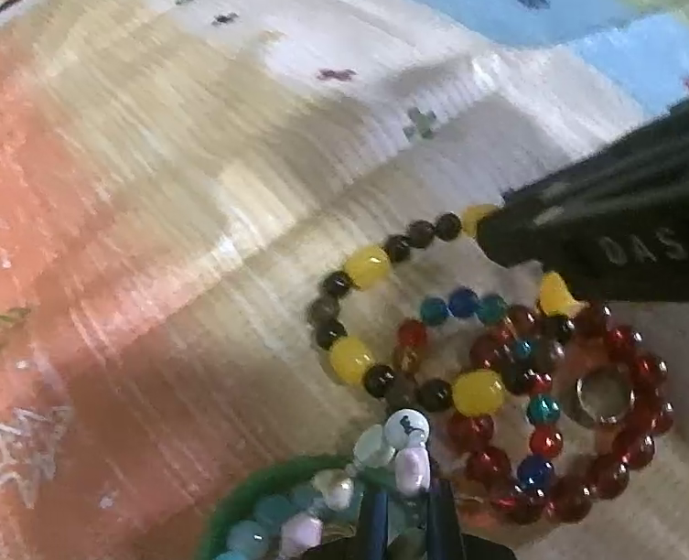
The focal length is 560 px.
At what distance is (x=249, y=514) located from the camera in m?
0.144

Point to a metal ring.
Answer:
(602, 394)

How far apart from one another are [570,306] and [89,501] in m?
0.160

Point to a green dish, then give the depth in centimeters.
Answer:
[222,521], 14.3 centimeters

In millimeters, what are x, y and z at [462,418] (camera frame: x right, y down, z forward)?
(33, 39, 153)

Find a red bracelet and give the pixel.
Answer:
(616,466)

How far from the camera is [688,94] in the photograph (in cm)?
23.1

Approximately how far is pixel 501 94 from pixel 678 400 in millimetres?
147

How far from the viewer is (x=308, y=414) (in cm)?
16.4

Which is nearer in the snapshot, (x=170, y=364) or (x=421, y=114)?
(x=170, y=364)

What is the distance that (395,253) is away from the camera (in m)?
0.188

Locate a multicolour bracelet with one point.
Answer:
[460, 310]

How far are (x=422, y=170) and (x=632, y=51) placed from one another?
14.8 centimetres

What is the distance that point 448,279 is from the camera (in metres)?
0.184

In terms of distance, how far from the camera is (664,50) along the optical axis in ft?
0.839

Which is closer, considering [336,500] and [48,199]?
[336,500]

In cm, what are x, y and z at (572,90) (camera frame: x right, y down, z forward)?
(9.9, -8.9, 22.9)

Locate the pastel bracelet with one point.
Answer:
(405, 447)

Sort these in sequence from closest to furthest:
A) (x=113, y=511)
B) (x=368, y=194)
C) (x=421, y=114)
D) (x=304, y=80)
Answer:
(x=113, y=511) → (x=368, y=194) → (x=421, y=114) → (x=304, y=80)

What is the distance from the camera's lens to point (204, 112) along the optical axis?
25.4cm

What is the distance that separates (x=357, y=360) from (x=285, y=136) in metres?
0.110

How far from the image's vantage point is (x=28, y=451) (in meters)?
0.164
